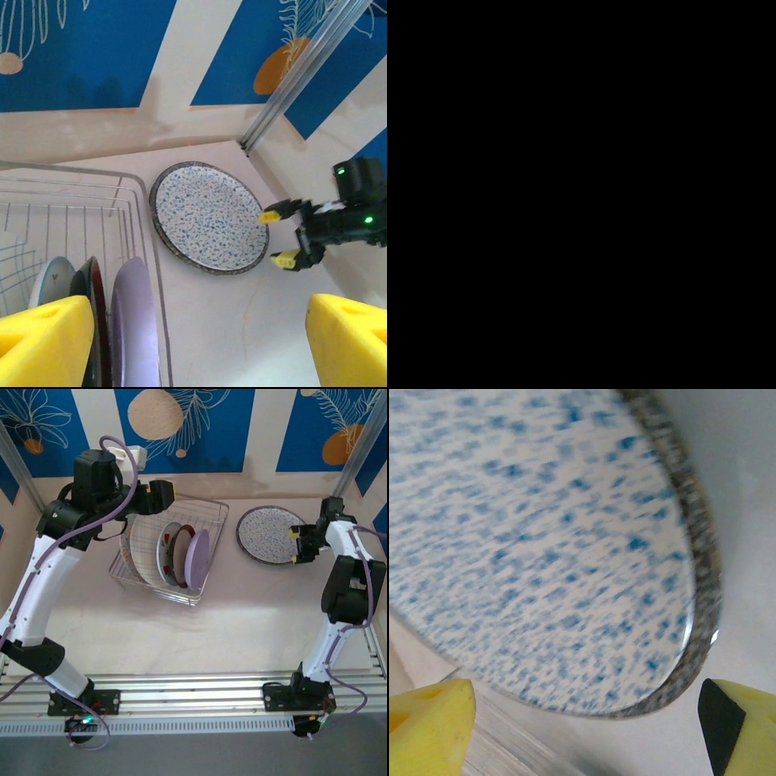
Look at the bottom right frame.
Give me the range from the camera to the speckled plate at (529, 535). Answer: about 14.9 centimetres
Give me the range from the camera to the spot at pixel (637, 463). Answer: about 10.1 centimetres
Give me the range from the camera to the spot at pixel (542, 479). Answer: about 12.7 centimetres
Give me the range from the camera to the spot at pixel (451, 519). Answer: about 16.9 centimetres
